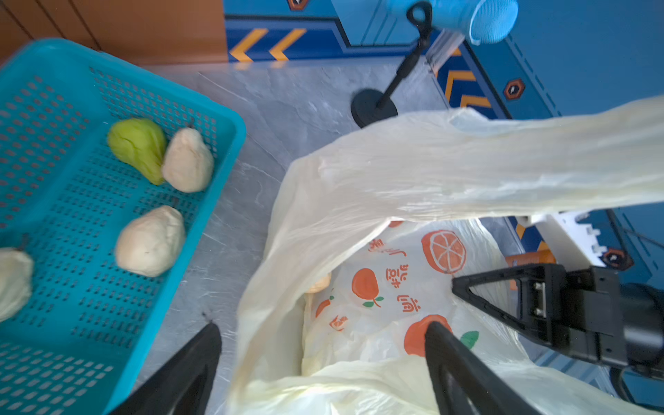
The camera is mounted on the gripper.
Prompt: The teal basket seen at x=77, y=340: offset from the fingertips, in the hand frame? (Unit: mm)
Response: 304mm to the left; 181mm down; 121mm forward

